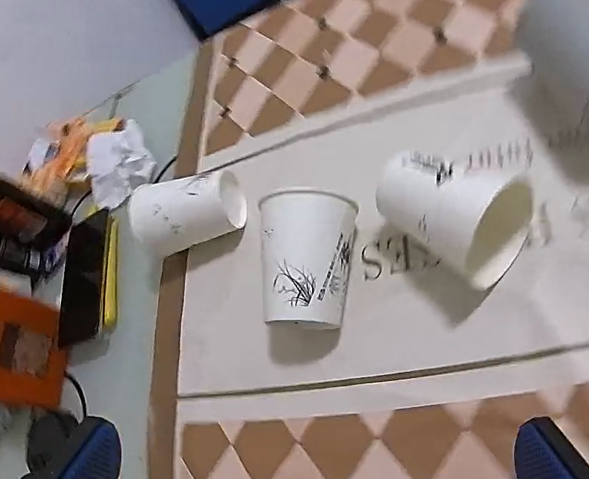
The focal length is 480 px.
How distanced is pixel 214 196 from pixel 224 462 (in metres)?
0.208

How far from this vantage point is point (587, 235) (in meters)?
0.269

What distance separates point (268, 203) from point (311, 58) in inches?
8.70

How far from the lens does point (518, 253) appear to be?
0.950ft

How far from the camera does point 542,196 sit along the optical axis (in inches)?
11.65

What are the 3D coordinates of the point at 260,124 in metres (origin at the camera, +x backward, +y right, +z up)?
(-0.466, -0.033, 0.114)

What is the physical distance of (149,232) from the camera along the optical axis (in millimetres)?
397

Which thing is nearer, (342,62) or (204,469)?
(204,469)

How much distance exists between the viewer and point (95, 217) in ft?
1.696

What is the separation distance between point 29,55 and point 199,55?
332 millimetres

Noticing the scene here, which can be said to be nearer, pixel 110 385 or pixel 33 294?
pixel 110 385

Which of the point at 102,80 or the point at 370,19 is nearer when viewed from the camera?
the point at 370,19

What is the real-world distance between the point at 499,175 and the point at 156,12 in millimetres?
1015

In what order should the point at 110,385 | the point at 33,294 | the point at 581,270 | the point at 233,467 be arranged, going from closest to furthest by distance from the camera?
the point at 581,270
the point at 233,467
the point at 110,385
the point at 33,294

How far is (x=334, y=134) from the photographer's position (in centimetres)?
41.2

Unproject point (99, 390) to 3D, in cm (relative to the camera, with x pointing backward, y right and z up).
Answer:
(-43.8, -19.7, -14.8)

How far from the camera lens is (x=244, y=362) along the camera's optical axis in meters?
0.362

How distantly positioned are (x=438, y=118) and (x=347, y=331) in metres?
0.183

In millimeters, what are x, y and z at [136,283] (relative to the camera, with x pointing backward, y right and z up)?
(-468, -160, -43)

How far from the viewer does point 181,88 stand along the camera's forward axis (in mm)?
576

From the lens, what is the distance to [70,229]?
0.573m

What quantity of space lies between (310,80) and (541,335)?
32.0 cm

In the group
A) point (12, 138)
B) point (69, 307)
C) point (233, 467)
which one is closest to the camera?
point (233, 467)
